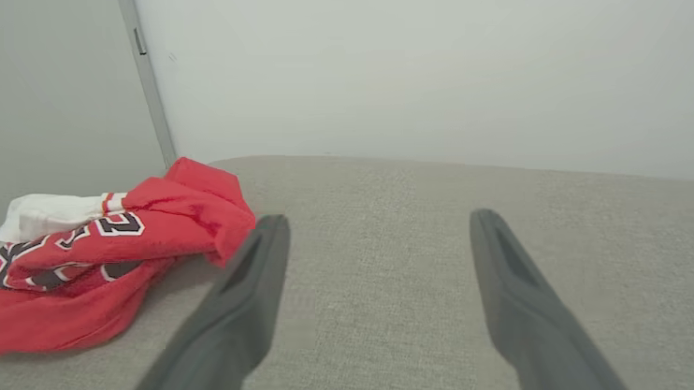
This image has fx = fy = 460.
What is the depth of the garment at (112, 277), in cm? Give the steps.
True size ≈ 6.5 cm
Endpoints: (86, 223), (132, 318)
Size in pixels = √((132 - 86)² + (318 - 223)²) = 106 px
Distance = focal length × true size / size in pixels = 460 × 6.5 / 106 = 28.2 cm
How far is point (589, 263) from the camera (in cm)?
32.7
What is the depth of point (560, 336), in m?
0.07
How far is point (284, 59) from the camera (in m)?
0.67
